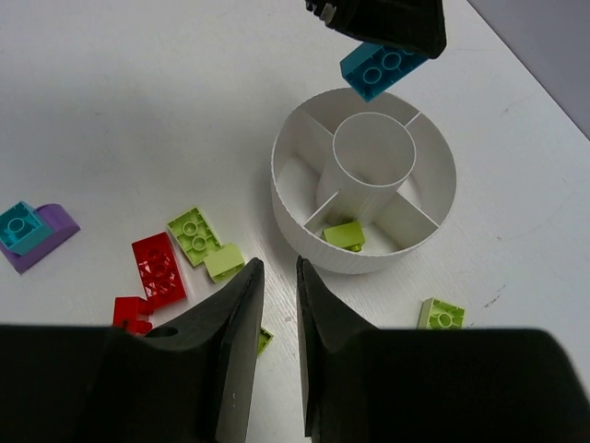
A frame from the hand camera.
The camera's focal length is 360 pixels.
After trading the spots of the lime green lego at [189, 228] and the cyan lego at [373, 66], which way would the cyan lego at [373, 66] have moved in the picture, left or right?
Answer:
Left
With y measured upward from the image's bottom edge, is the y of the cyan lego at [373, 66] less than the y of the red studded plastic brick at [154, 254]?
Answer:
No
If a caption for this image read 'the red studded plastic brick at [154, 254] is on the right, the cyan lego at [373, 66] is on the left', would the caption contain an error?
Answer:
Yes
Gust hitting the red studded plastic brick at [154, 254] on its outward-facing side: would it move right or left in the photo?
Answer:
Right
